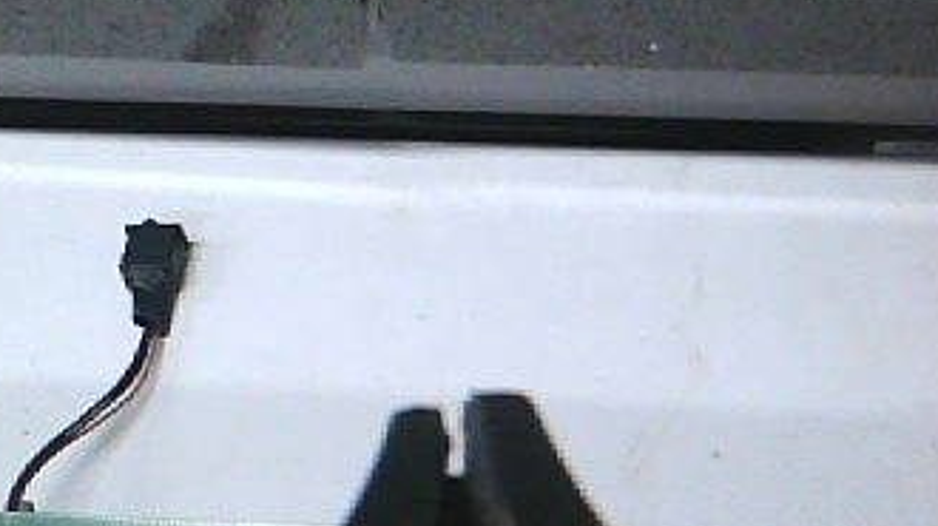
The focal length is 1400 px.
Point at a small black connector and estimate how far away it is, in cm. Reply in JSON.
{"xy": [157, 248], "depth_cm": 49.3}
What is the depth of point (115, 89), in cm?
52.9
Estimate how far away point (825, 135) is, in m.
0.508
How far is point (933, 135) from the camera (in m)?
0.502
